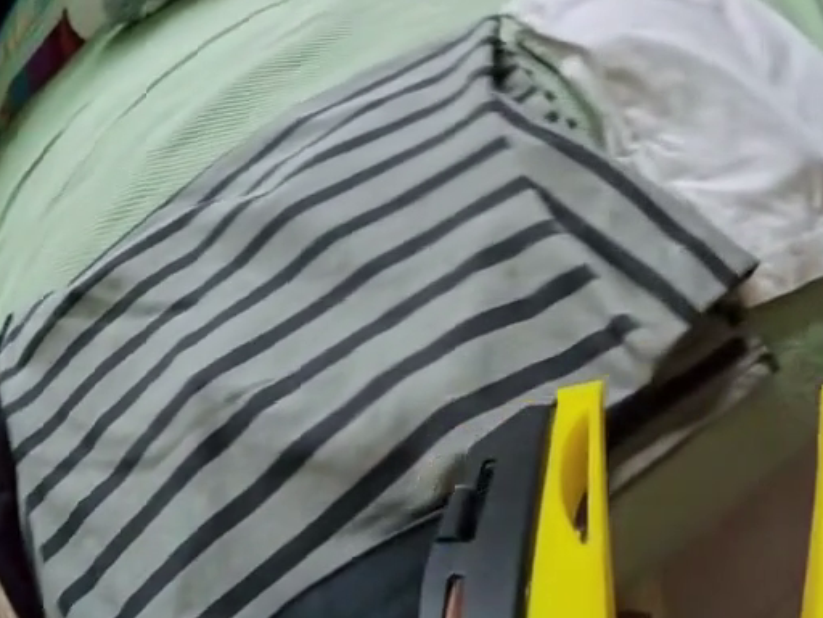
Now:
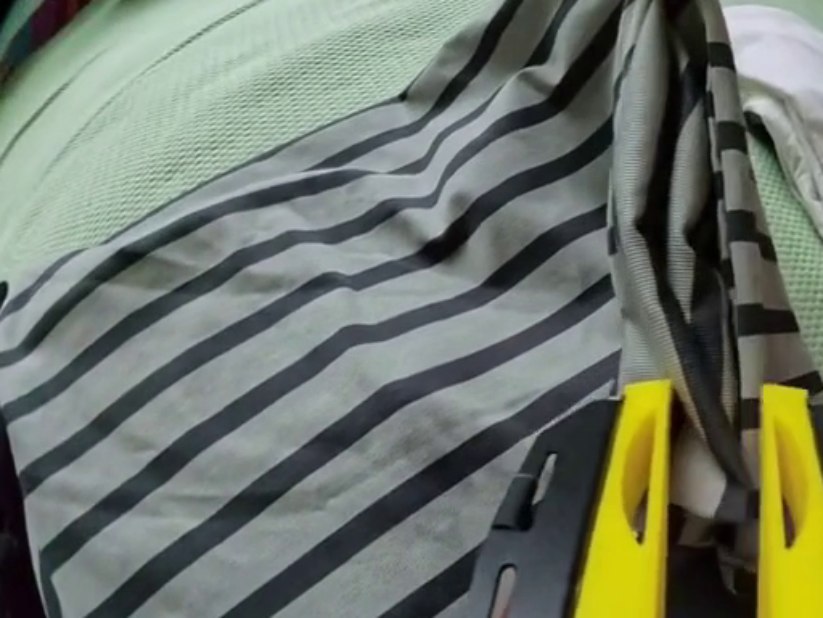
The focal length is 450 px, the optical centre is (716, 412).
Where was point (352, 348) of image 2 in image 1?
[188, 354]
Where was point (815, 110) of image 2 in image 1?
[620, 59]
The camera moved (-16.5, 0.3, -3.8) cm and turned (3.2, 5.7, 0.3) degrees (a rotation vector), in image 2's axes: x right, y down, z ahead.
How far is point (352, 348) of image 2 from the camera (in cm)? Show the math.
Match in image 1: (188, 354)
Lens distortion: too large to triangulate
Depth by eye ~ 15.4 cm
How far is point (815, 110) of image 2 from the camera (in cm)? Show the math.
Match in image 1: (620, 59)
Lens distortion: too large to triangulate
Depth by eye ~ 28.9 cm
